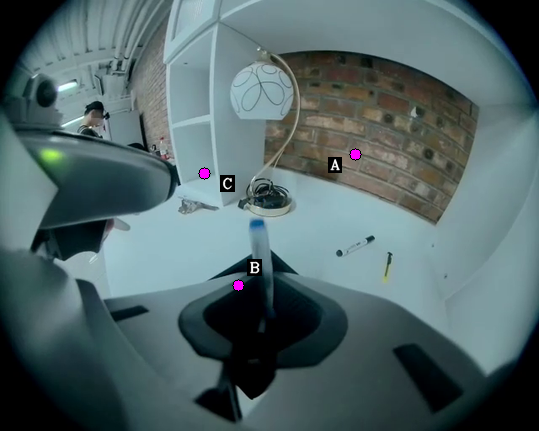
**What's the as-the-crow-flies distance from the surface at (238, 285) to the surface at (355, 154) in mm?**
506

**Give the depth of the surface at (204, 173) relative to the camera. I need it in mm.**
569

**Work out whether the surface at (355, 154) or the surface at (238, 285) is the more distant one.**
surface at (355, 154)

